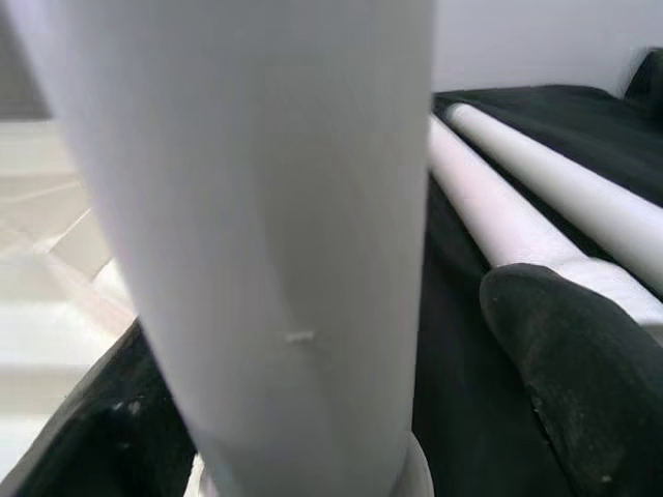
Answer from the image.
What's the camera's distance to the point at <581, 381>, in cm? 6.4 centimetres
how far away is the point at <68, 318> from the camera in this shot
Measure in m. 0.193 metres
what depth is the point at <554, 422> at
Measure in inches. 2.7 inches
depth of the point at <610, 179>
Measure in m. 0.271 metres
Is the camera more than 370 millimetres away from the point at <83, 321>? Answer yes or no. no
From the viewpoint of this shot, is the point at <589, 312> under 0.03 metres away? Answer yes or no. no
